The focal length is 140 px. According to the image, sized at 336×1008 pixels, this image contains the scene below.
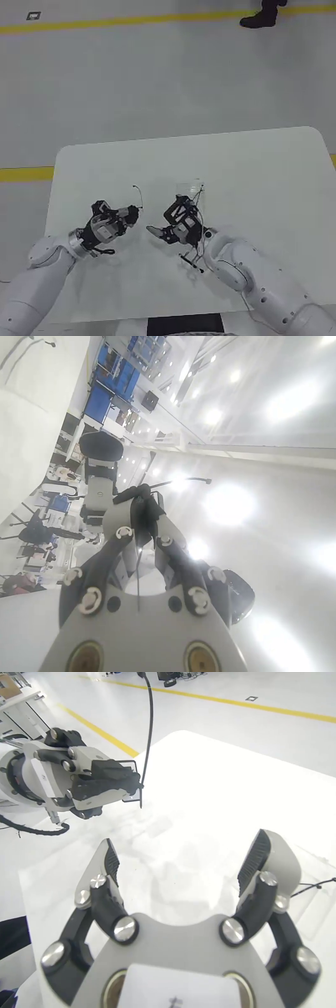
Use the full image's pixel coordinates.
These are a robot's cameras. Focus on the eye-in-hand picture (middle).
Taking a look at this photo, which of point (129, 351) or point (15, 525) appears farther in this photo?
point (129, 351)

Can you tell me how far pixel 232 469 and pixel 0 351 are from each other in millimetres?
5081

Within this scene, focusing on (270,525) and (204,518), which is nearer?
(270,525)

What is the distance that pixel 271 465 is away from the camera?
4167 millimetres

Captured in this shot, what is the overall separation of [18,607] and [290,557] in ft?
14.381

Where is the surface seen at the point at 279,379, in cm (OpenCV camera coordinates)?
(262.6, -301.5, 383.2)

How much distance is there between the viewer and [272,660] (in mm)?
3109

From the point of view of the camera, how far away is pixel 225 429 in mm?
4828

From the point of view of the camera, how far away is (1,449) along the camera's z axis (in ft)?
0.647

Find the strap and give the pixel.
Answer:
(198,479)

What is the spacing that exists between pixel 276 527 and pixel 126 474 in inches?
243.35

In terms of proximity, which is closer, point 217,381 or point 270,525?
point 270,525

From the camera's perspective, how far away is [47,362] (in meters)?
0.245

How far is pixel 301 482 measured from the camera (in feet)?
12.294

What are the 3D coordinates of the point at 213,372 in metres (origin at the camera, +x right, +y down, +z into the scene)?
(1.461, -4.435, 5.021)

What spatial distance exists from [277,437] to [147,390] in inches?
163.50

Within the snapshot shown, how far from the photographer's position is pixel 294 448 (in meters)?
3.856

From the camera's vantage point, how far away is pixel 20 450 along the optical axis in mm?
260
